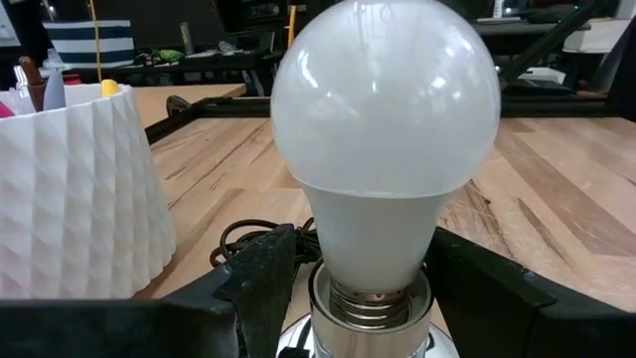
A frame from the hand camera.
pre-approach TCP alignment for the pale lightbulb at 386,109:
Right 0.2 cm / up 4.8 cm.
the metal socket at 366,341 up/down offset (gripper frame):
Down 1.4 cm.
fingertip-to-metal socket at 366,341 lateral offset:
Right 0.2 cm.
